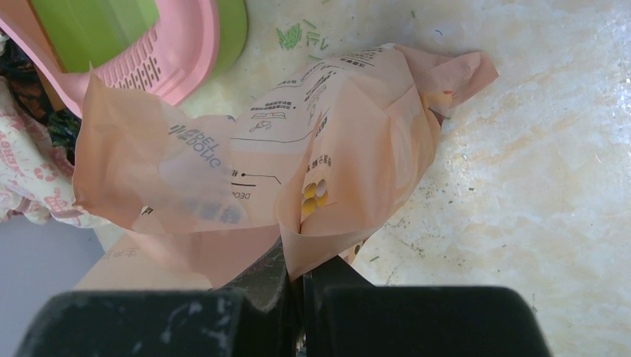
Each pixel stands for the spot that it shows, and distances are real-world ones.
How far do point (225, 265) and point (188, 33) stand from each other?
0.697ft

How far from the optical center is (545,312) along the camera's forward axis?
12.26 inches

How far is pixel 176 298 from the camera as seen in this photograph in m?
0.03

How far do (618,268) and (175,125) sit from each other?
1.174 feet

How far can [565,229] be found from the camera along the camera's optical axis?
10.97 inches

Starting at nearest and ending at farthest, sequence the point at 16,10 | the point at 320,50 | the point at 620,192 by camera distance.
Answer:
the point at 620,192 → the point at 320,50 → the point at 16,10

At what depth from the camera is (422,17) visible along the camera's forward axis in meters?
0.28

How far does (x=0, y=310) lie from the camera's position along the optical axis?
643 millimetres

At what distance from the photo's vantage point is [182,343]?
0.03 m

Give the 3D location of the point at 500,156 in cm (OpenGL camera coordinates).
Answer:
(15.7, 1.9, -28.4)

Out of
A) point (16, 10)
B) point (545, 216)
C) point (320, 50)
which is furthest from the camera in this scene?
point (16, 10)

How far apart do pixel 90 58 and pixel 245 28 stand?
23.7 cm

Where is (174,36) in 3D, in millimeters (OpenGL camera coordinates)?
(-120, 121, -283)

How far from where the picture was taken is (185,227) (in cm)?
18.2

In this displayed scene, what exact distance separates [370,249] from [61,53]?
451 millimetres

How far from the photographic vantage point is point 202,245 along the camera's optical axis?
0.570 feet

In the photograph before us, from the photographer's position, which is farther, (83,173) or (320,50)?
(320,50)

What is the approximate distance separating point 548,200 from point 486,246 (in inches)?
2.71

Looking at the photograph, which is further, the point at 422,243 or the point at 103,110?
the point at 422,243

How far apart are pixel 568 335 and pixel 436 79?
0.27 meters

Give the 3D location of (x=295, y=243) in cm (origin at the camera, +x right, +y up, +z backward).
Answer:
(-0.6, -1.8, -9.3)

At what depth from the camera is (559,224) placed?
0.28m

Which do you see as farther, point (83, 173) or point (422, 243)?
point (422, 243)
